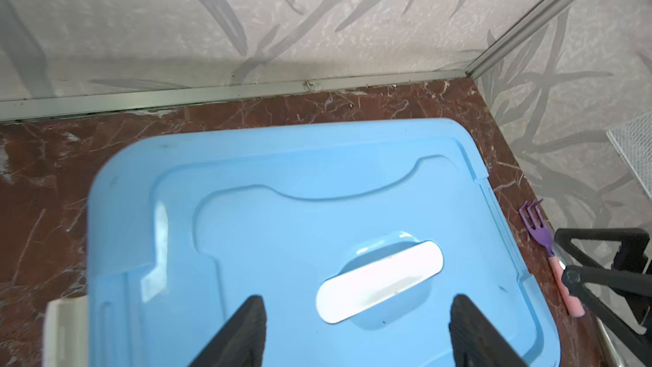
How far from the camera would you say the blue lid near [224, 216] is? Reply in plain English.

The distance from the camera to the blue lid is 7.2 in.

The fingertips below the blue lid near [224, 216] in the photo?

Yes.

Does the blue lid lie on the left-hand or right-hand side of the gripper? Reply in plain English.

To bring the tool in line with the blue lid, nudge it left.

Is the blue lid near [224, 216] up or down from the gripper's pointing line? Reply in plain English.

For pointing at the blue lid near [224, 216], the required vertical shift in the end effector's frame is down.

